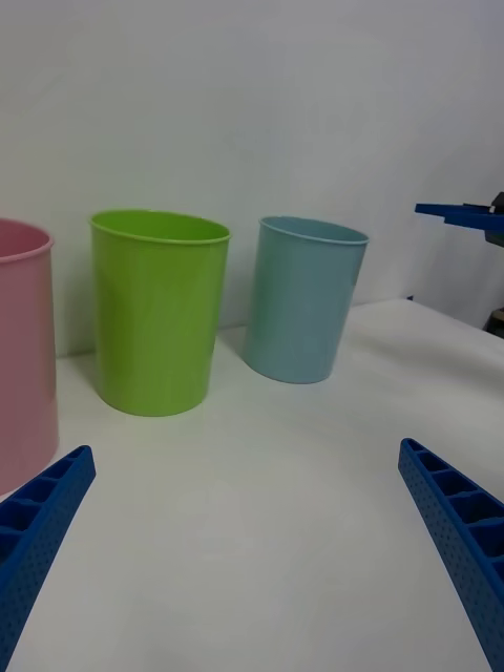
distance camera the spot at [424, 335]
84.5 centimeters
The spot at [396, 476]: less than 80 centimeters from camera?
yes
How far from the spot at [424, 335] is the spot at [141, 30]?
70.4 centimeters
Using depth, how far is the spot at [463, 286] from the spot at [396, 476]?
96.6 centimeters
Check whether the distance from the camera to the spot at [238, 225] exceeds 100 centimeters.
no
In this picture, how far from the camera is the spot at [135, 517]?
35.5 centimeters
